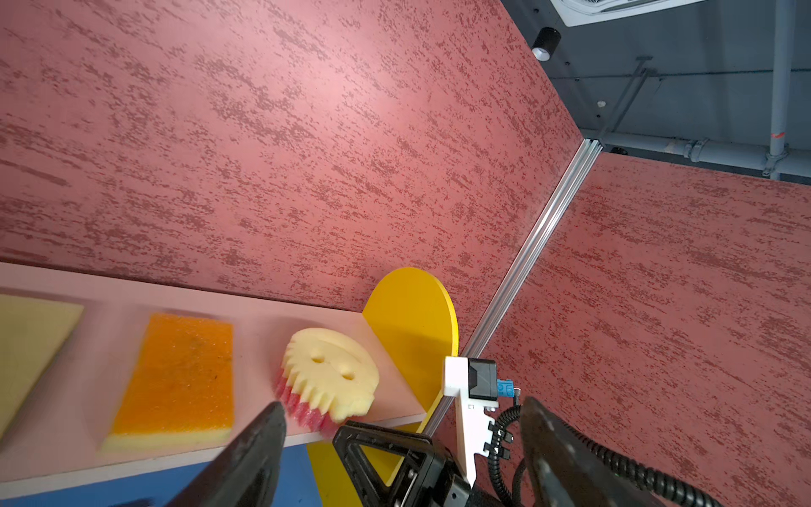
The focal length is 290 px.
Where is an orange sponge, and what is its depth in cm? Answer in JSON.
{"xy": [179, 373], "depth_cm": 22.0}
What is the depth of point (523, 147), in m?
0.59
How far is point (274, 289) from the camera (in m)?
0.46
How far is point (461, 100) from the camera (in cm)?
47.6
